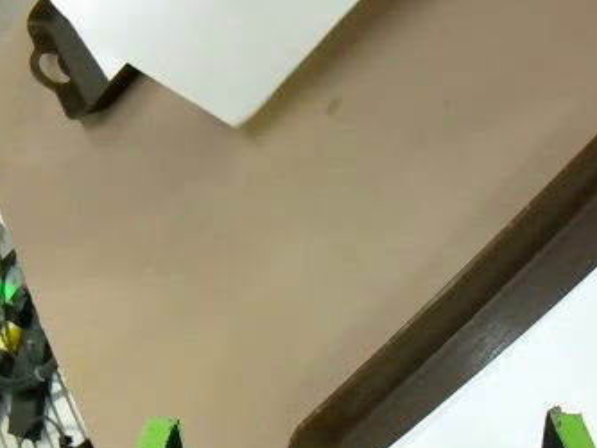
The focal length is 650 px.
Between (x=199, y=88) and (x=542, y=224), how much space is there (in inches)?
10.96

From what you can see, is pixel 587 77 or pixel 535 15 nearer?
pixel 587 77

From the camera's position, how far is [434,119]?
0.473m

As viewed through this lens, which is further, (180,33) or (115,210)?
(115,210)

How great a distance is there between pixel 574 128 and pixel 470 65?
0.328 feet

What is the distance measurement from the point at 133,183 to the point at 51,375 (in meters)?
0.337

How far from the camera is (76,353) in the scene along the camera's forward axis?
0.592 m

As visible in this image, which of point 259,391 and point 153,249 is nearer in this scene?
point 259,391

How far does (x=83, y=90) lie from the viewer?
72.4cm

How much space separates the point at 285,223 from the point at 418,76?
0.156 metres

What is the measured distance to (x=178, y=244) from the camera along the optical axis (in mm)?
565

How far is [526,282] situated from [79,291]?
0.426 meters

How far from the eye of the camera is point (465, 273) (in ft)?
1.286

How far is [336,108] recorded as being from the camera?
1.721 ft

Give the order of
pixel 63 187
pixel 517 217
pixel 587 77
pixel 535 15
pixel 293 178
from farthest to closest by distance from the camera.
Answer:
1. pixel 63 187
2. pixel 293 178
3. pixel 535 15
4. pixel 587 77
5. pixel 517 217

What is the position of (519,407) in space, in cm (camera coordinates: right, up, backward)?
(13.3, -11.2, -36.7)

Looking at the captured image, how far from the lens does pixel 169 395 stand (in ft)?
1.697

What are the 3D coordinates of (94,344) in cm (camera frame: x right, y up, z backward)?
(-19.4, -11.2, -58.3)

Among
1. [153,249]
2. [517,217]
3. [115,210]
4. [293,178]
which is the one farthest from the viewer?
[115,210]

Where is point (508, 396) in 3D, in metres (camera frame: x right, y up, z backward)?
(0.128, -0.107, -0.374)

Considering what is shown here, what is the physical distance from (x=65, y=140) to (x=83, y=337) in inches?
9.67

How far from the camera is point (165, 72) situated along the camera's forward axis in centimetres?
48.4

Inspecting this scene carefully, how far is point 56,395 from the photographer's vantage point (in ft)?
2.585
